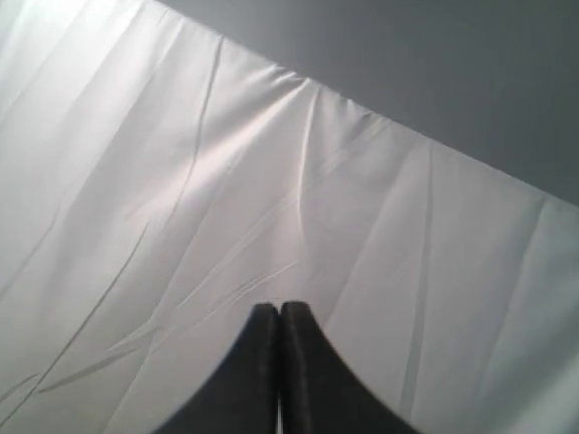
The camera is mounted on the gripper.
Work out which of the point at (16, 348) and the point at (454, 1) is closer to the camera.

the point at (16, 348)

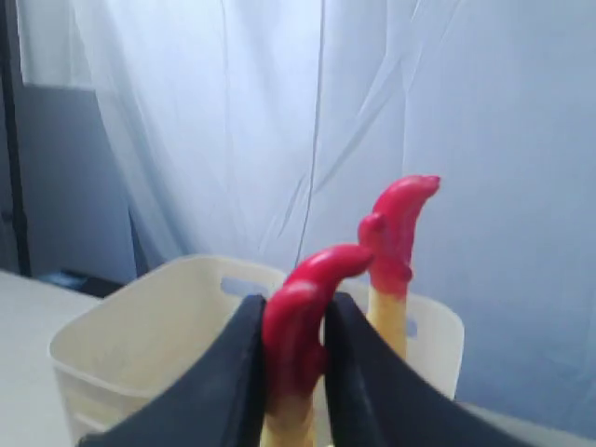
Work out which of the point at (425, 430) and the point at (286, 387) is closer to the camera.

the point at (425, 430)

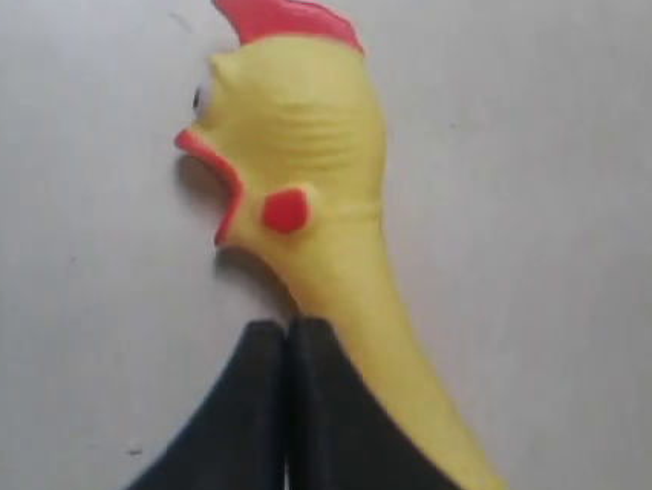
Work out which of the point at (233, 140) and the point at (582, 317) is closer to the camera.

the point at (233, 140)

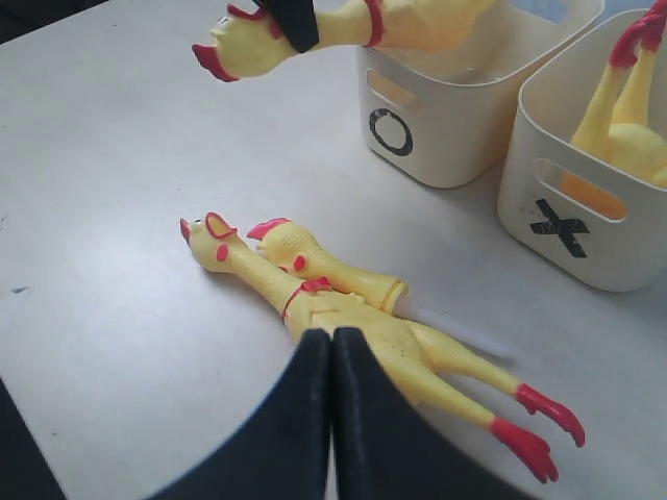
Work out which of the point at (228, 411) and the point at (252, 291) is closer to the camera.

the point at (228, 411)

